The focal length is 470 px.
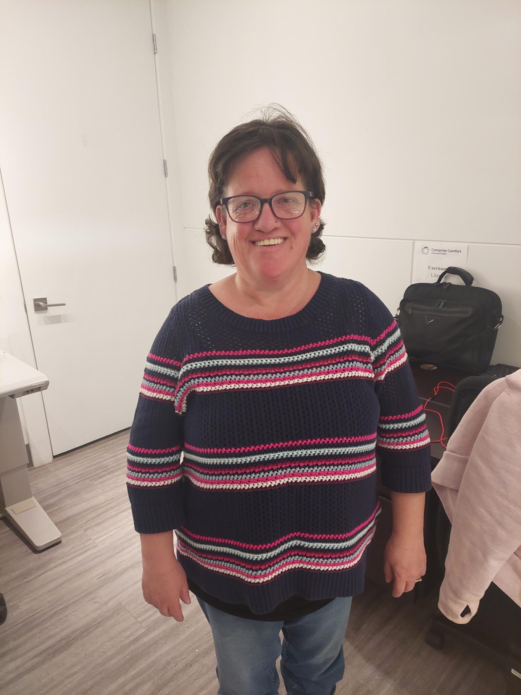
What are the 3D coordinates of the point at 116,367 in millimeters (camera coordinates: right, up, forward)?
(-929, -131, 3047)

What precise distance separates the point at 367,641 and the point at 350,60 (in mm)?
2259

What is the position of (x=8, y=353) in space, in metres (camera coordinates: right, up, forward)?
(-1.37, -0.03, 2.57)

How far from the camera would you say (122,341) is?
3.05 metres

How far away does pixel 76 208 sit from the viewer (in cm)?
269

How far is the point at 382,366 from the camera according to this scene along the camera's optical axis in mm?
908

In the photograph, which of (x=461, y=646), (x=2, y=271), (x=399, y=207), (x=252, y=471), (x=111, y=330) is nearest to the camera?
(x=252, y=471)

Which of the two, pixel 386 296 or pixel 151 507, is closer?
pixel 151 507

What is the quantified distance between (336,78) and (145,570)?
2059mm

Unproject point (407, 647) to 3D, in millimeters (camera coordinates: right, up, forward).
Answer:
(496, -1009, 1585)

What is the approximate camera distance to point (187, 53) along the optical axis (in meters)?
2.80

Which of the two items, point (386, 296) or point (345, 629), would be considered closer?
point (345, 629)

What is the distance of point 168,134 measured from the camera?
3.02 meters

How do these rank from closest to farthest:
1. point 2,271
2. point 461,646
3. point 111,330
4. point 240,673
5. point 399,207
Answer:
point 240,673, point 461,646, point 399,207, point 2,271, point 111,330

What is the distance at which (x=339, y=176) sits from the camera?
7.13 ft

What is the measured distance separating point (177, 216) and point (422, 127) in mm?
1796

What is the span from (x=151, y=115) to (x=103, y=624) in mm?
2738

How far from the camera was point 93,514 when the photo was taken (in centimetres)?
236

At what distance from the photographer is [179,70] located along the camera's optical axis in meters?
2.89

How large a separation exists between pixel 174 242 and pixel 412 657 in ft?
8.62

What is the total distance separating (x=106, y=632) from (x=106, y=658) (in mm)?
108

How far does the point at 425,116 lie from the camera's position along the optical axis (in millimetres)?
1814

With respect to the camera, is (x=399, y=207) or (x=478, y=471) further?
(x=399, y=207)
